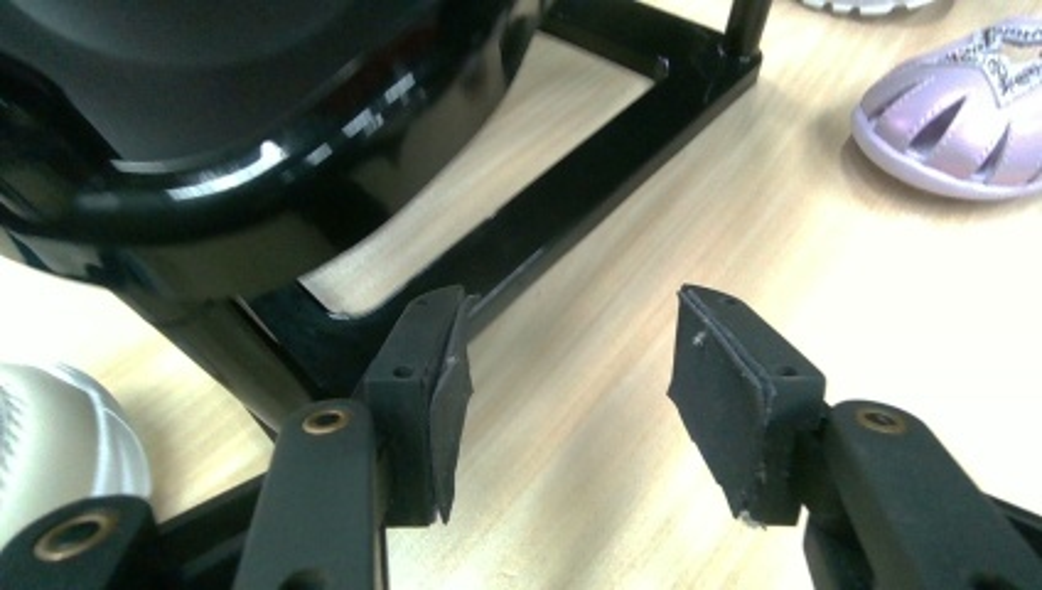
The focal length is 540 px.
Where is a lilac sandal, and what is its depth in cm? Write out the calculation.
Pixel: (949, 114)
Opposite edges: (947, 47), (947, 195)
Span in pixels = 195 - 47 = 148 px
Physical span ~ 5.5 cm
Distance = focal length * physical span / span in pixels = 540 * 5.5 / 148 = 20.1 cm
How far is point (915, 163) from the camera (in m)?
0.20
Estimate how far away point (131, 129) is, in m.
0.09
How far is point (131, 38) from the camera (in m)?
0.10
